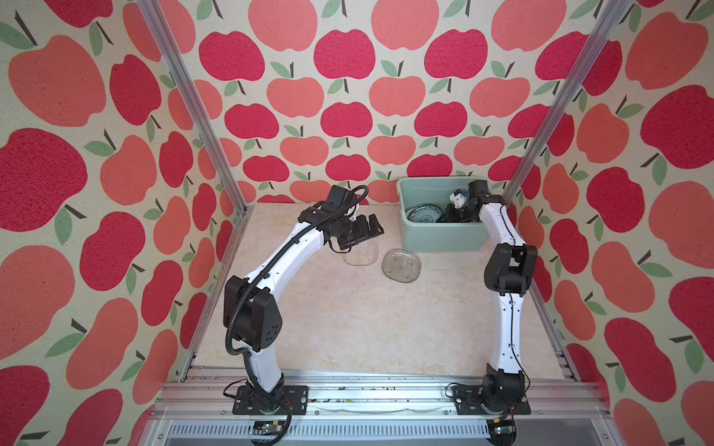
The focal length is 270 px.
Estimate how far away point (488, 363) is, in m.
0.71
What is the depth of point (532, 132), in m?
0.99
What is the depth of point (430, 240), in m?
1.08
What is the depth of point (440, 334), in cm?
88.0
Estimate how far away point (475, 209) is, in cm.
84.5
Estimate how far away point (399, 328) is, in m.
0.89
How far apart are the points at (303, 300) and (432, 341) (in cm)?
45.0
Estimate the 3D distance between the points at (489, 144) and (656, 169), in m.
0.49
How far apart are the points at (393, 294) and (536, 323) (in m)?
0.47
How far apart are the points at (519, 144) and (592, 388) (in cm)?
82.7
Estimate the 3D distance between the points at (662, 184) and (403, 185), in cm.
68.9
